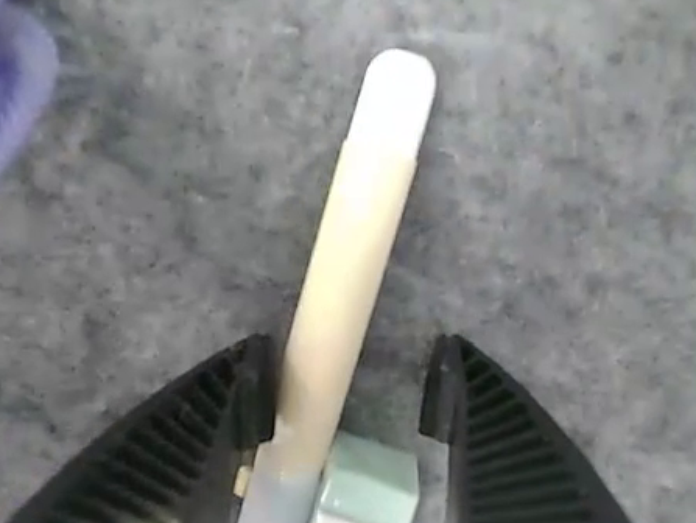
[request] At what distance from the camera does the spot at (648, 374) appear (metres)?
[reply] 0.124 metres
[request] I'd like the distance from the camera to the spot at (52, 171). (Unit: metres)
[reply] 0.123 metres
[request] Report the point-to-point distance between the cream pen at (360, 228) and the spot at (648, 374). (Unit: metres)
[reply] 0.057 metres
[request] From the viewpoint of this shot, is the spot at (321, 464) under 0.06 metres away?
[reply] no
[request] For this image, determine the depth of the cream pen at (360, 228). (Unit: metres)
[reply] 0.115 metres
[request] What's the z-distance of the spot at (583, 245) from the camera (metres)?
[reply] 0.121 metres
